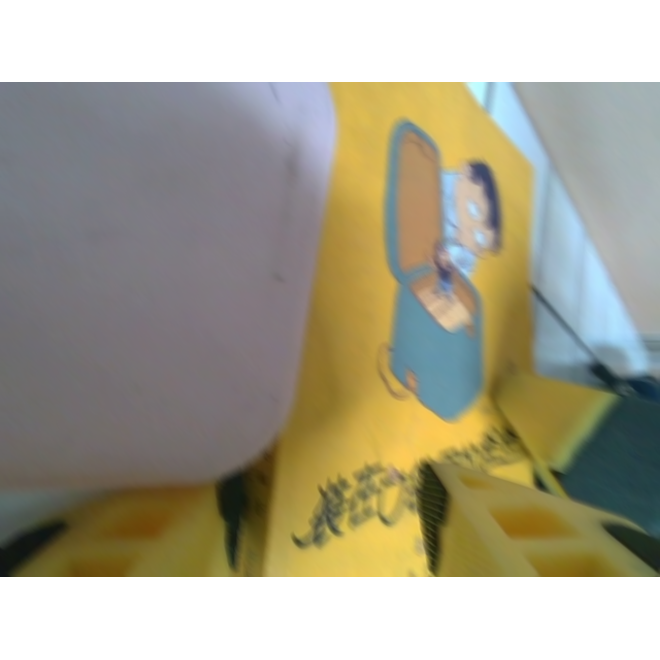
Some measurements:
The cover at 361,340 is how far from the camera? 11.5cm.
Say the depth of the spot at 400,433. 12.8cm.
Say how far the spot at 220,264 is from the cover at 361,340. 5.8cm.
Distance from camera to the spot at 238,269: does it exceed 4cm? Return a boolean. True
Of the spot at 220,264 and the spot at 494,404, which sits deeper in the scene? The spot at 494,404.
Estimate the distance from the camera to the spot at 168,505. 7.1cm.
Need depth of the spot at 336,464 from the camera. 10.9cm.
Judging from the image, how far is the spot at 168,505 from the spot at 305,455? 3.8cm.
